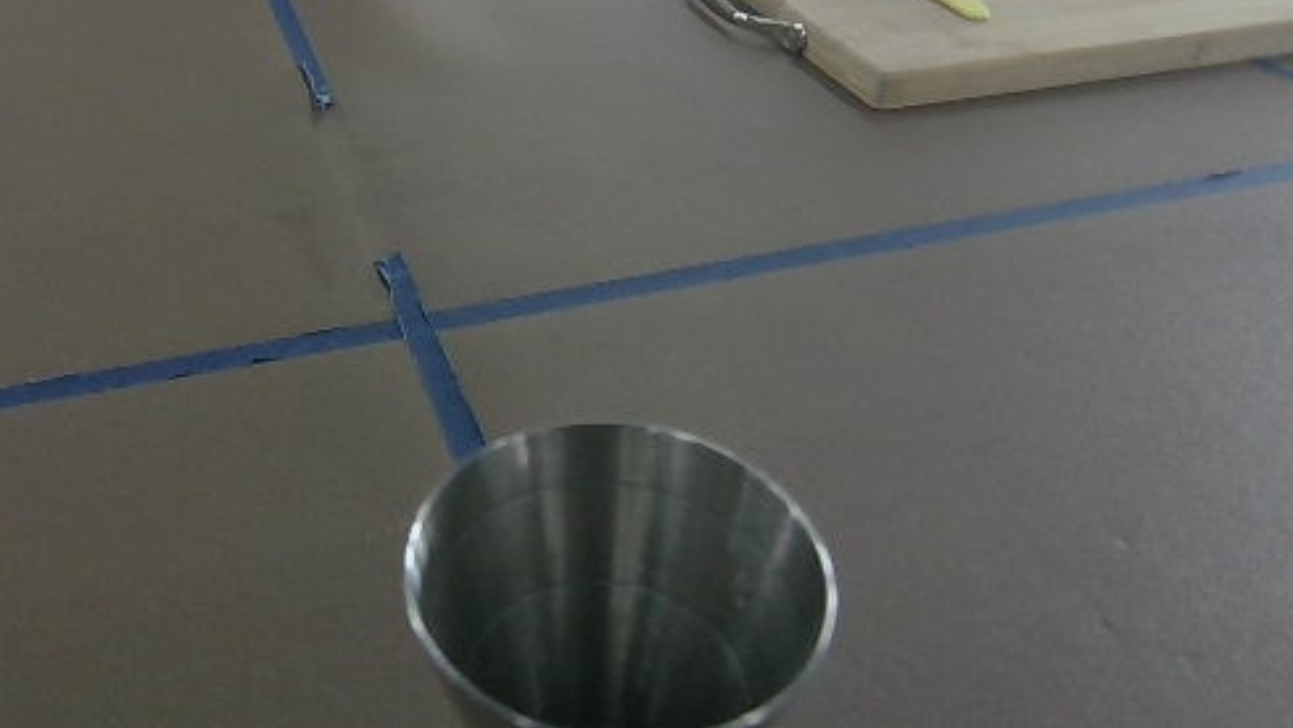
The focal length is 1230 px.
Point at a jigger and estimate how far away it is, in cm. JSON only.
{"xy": [618, 592], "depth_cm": 16.3}
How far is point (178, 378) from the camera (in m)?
0.35
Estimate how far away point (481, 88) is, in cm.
51.7
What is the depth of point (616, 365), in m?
0.35
